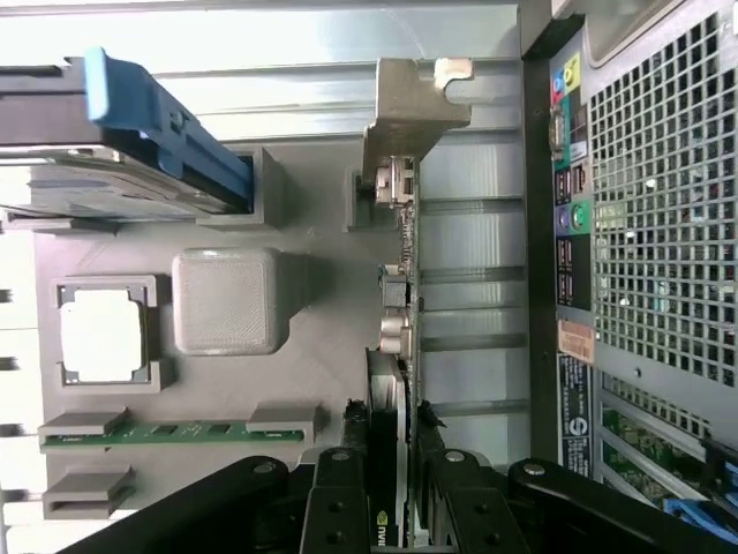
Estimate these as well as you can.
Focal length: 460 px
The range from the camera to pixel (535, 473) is 10 centimetres.
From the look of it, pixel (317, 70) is 26 centimetres from the camera.
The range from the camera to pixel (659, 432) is 18 centimetres.
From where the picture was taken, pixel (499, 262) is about 27 centimetres away.
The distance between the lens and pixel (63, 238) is 25 centimetres.
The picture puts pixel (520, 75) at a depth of 25 centimetres.
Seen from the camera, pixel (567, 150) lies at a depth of 23 centimetres.
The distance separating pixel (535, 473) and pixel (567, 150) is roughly 18 centimetres.
